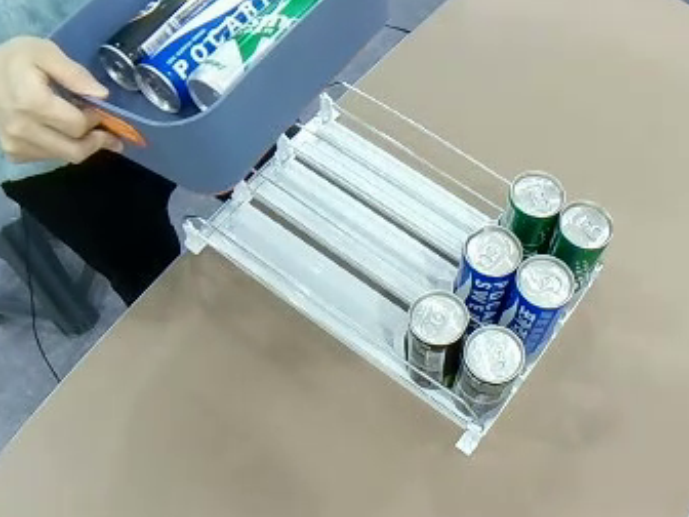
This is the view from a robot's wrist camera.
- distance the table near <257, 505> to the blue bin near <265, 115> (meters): 0.357
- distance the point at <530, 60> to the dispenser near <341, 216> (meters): 0.348
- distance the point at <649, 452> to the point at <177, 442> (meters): 0.472
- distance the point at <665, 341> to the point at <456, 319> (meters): 0.279
